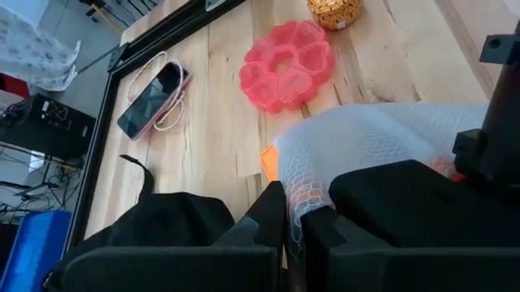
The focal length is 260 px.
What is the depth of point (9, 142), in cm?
205.6
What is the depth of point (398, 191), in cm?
8.9
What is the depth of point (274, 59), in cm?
34.1
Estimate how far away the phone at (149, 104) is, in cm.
44.9
